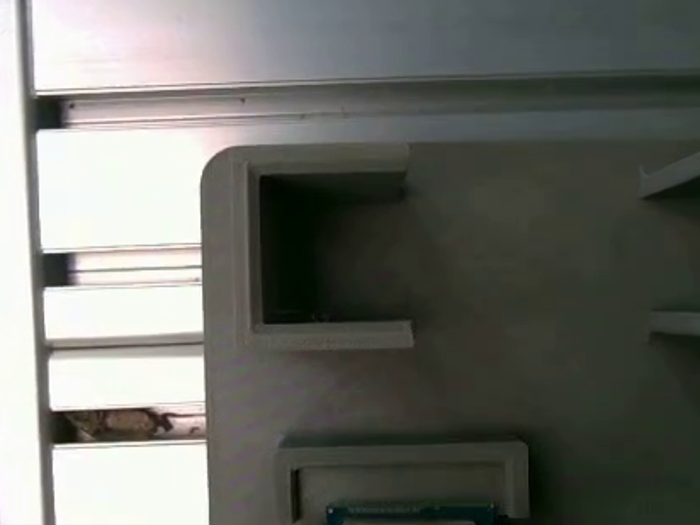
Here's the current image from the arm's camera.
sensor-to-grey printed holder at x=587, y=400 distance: 16 centimetres.
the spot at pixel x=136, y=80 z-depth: 17 centimetres.
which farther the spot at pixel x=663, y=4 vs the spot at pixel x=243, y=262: The spot at pixel x=663, y=4.
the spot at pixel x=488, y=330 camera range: 16 centimetres.
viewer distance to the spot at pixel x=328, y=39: 17 centimetres.
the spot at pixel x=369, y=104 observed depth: 17 centimetres.
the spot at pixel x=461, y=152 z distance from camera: 17 centimetres.
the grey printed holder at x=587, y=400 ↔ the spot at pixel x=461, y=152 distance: 7 centimetres.
